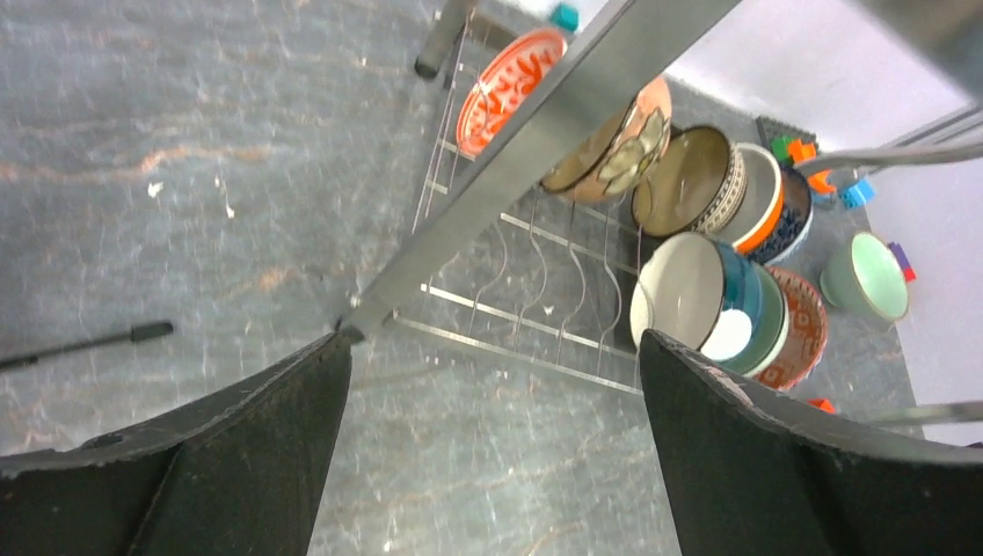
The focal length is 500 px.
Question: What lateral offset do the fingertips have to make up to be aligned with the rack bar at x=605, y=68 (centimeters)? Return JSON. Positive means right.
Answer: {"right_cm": 3.4}

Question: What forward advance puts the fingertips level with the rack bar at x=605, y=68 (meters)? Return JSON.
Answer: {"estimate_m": 0.060}

